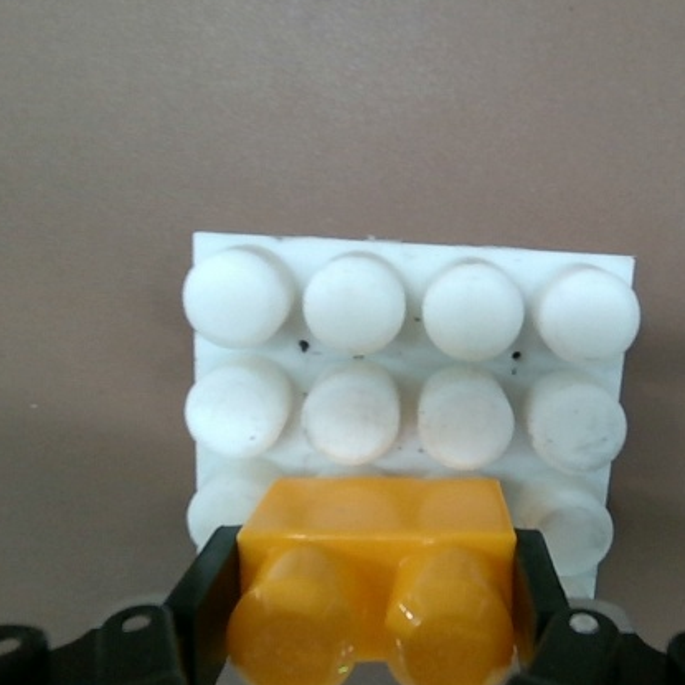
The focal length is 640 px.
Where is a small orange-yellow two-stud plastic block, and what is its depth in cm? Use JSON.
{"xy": [378, 568], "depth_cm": 14.4}
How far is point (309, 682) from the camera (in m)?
0.128
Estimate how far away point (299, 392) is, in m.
0.190
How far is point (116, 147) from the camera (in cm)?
18.1
